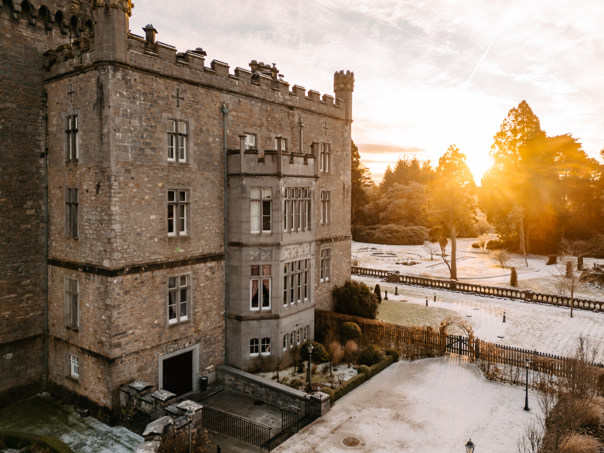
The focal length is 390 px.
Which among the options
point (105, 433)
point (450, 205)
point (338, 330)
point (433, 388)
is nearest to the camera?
point (105, 433)

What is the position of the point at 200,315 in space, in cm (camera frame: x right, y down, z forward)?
(-470, 414, 1808)

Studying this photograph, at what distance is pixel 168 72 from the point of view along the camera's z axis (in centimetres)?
1630

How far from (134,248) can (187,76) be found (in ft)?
25.5

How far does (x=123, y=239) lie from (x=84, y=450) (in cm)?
743

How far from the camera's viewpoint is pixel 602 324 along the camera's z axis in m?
27.6

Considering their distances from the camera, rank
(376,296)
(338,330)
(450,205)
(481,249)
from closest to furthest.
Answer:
1. (338,330)
2. (376,296)
3. (450,205)
4. (481,249)

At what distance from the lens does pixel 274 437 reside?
14.1 metres

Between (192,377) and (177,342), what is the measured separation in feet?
6.75

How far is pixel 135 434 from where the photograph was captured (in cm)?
1446

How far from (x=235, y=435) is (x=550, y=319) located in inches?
1003

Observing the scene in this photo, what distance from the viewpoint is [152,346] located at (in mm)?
16109

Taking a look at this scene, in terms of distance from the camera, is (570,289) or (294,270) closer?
(294,270)

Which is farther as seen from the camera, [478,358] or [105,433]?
[478,358]

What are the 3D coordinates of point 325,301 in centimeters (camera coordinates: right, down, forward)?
(159, 520, 2692)

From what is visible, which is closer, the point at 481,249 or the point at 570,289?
the point at 570,289

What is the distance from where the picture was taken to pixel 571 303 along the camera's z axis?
3016 centimetres

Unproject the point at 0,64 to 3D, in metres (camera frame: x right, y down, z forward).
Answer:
(-12.29, -6.59, 15.93)

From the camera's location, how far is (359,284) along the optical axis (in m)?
28.1

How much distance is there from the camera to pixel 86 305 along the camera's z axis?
15852 mm

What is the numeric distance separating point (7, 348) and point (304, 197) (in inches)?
587

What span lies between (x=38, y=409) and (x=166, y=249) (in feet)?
27.7

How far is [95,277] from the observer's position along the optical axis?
50.4 ft
